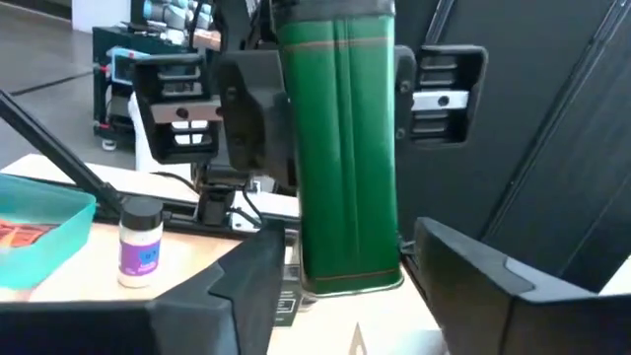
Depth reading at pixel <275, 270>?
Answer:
Roughly 89 mm
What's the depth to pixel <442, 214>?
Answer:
Roughly 1346 mm
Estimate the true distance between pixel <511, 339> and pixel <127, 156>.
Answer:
Roughly 2740 mm
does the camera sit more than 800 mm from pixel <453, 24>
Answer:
Yes
